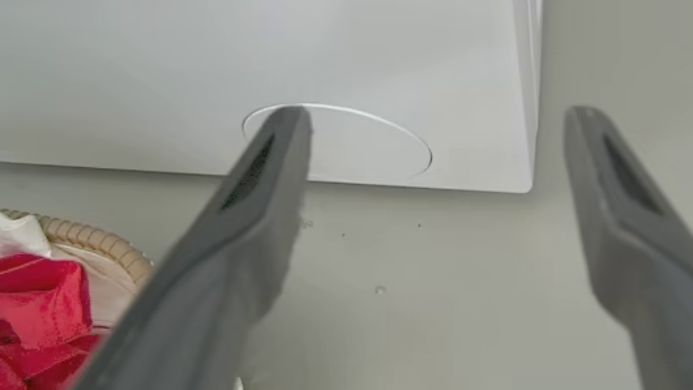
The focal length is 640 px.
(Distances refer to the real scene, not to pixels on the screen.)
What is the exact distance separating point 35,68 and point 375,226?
23.3 centimetres

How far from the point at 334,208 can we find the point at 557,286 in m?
0.17

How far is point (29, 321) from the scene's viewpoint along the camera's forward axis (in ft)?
1.22

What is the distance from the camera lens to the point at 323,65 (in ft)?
1.01

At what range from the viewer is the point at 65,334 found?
0.37 meters

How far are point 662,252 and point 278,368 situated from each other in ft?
1.28

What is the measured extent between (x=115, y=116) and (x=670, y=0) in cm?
41.7

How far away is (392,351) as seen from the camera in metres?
0.43

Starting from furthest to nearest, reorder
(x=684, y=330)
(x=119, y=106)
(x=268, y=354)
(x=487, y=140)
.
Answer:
1. (x=268, y=354)
2. (x=119, y=106)
3. (x=487, y=140)
4. (x=684, y=330)

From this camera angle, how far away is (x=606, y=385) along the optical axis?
0.38m

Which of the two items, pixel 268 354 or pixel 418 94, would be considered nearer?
pixel 418 94

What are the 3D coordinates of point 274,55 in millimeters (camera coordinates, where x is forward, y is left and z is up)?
(307, 35, 67)

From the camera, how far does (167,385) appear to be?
70 millimetres

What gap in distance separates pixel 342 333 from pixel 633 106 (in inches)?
10.19

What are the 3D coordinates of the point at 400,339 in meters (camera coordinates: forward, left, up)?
(0.430, -0.035, -0.090)

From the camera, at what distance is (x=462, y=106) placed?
0.32 m

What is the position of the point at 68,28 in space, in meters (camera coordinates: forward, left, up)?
(0.319, 0.135, 0.082)

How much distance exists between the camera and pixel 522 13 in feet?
0.85

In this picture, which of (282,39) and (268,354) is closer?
(282,39)

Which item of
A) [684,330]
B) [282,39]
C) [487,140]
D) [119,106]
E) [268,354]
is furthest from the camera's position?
[268,354]

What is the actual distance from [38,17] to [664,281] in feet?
1.05

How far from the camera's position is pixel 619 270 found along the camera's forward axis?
0.09 m
